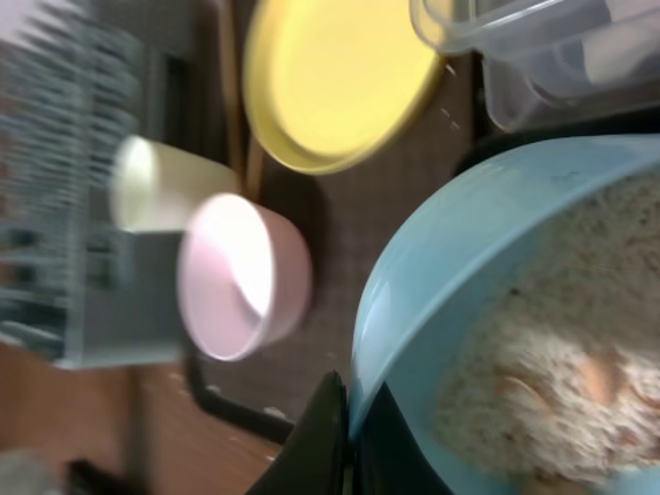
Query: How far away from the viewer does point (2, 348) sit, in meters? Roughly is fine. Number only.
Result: 0.92
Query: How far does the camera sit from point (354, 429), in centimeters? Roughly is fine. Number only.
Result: 7
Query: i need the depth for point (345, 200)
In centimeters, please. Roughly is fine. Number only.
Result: 31
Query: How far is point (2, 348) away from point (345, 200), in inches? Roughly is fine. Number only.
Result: 37
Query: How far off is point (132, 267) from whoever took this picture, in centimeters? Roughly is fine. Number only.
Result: 43
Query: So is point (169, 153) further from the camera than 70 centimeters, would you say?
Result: No.
